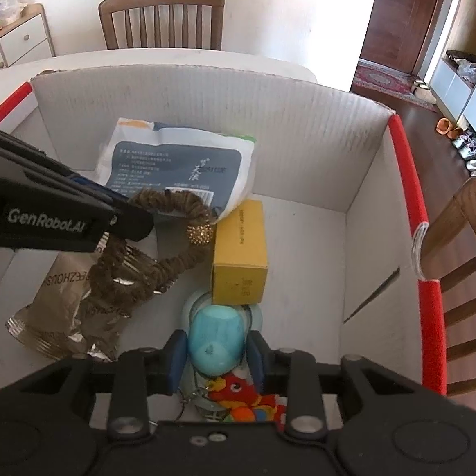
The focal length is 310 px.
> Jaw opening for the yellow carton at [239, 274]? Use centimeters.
That'd be about 2.9 centimeters.
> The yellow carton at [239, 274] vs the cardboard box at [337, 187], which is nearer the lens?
The yellow carton is the nearer one.
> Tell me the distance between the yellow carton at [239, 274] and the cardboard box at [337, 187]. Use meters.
The distance is about 0.120 meters.
